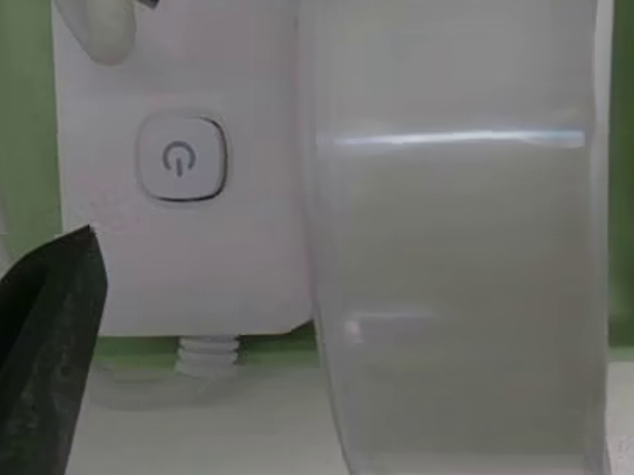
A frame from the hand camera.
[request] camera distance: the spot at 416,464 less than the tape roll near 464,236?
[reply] No
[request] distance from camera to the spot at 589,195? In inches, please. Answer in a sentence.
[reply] The range from the camera to the spot at 589,195 is 4.4 inches.
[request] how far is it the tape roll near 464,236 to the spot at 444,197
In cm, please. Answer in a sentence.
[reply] The direct distance between the tape roll near 464,236 and the spot at 444,197 works out to 0.5 centimeters.
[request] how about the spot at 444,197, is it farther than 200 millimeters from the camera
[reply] No
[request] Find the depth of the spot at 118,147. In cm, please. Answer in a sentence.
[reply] The estimated depth of the spot at 118,147 from the camera is 19.0 centimeters.
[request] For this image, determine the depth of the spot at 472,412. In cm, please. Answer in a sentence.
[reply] The camera is separated from the spot at 472,412 by 12.9 centimeters.
